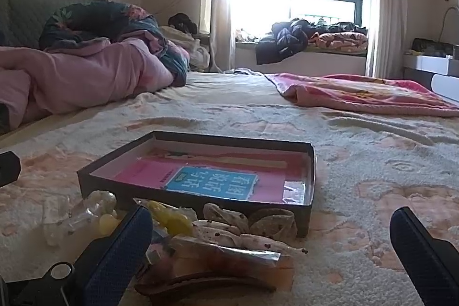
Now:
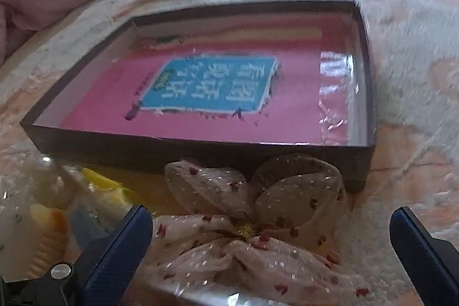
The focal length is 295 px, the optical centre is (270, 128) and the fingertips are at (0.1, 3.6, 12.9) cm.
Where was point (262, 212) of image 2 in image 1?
[254, 230]
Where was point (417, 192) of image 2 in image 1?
[337, 238]
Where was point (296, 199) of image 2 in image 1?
[271, 224]
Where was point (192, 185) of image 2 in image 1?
[219, 213]
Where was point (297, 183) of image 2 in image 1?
[272, 217]
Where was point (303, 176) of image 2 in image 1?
[275, 215]
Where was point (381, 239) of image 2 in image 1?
[315, 252]
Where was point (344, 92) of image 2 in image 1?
[298, 197]
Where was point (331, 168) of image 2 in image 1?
[290, 213]
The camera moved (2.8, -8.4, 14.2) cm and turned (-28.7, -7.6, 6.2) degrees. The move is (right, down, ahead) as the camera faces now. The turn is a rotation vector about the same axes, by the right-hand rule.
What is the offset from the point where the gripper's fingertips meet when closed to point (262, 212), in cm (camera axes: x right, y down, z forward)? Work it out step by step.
In image 1: (254, 230)
Lens distortion: small
Corrected for the turn = (254, 230) rotated by (28.7, 7.6, -6.2) degrees = (297, 77)
Shift in y = 77 − 212 = -135 px
Pixels from centre = 77 − 128 = -51 px
Depth = (focal length × move down − pixels from centre × move ahead) / shift = (295 × (-8.4) − (-51) × 14.2) / (-135) = (-2478 − (-724.2)) / (-135) = -1753.8 / (-135) = 13.0 cm
Right of the camera = (x − centre x) × depth / focal length = (262 − 270) × 13.0 / 295 = -0.4 cm
Down from the camera = (y − centre y) × depth / focal length = (212 − 128) × 13.0 / 295 = 3.7 cm
Offset = (right, down, depth) − fingertips = (-0.4, 3.7, 13.0) − (0.1, 3.6, 12.9) = (-0.5, 0.1, 0.1) cm
Between the fingers? yes
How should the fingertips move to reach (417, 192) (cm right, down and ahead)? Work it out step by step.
In image 1: (337, 238)
Lens distortion: large, but it has little effect on this depth
Corrected for the turn = (337, 238) rotated by (28.7, 7.6, -6.2) degrees = (379, 77)
Shift in y = 77 − 192 = -115 px
Pixels from centre = 77 − 128 = -51 px
Depth = (focal length × move down − pixels from centre × move ahead) / shift = (295 × (-8.4) − (-51) × 14.2) / (-115) = (-2478 − (-724.2)) / (-115) = -1753.8 / (-115) = 15.3 cm
Right of the camera ≈ 8.5 cm
Down from the camera ≈ 3.8 cm
Offset = (right, down, depth) − fingertips = (8.5, 3.8, 15.3) − (0.1, 3.6, 12.9) = (8.4, 0.2, 2.4) cm
Between the fingers? no
